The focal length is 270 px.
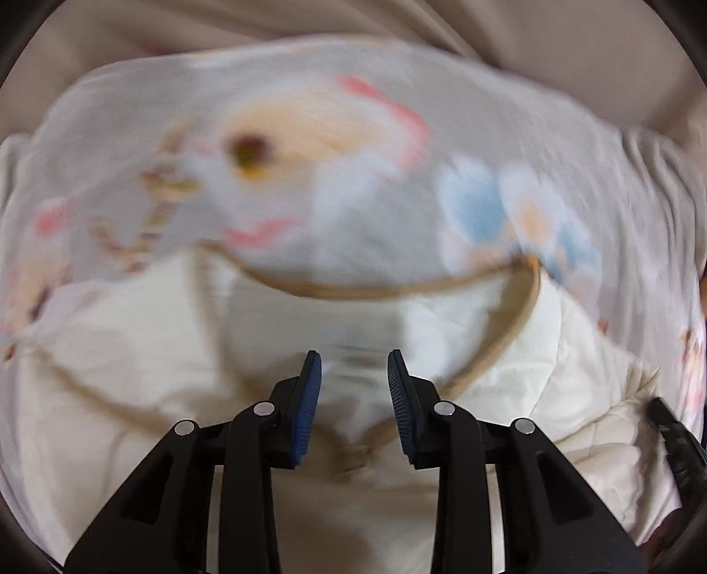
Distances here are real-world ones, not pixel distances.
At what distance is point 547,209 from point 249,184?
0.814ft

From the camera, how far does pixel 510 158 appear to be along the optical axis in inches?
7.88

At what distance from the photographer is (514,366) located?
0.445ft

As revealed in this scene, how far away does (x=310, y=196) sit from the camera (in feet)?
0.596

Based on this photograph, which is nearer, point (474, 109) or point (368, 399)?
point (368, 399)

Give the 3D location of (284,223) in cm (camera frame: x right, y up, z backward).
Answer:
(-4.6, 4.3, -17.7)

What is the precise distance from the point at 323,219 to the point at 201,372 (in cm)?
12.3

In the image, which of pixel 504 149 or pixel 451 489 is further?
pixel 504 149

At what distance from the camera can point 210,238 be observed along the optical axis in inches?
6.81

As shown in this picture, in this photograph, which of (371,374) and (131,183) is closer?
(371,374)

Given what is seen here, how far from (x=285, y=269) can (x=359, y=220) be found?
0.191 ft

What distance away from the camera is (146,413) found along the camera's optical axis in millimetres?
118

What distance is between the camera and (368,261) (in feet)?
0.560

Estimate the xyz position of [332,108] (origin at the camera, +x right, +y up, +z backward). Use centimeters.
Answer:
(-1.8, 15.2, -19.6)

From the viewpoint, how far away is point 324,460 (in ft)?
0.392

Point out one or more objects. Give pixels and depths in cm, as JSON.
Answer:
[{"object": "grey blanket", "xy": [354, 88], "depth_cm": 20.3}, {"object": "cream quilted garment", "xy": [132, 375], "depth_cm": 12.6}]

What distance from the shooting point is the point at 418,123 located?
19.8cm

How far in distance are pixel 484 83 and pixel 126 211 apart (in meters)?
0.403
